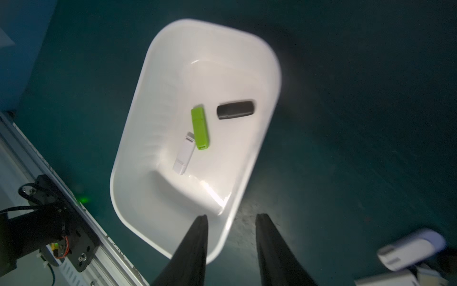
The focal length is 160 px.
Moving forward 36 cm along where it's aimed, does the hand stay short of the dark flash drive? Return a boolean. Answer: false
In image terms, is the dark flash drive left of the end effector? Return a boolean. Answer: false
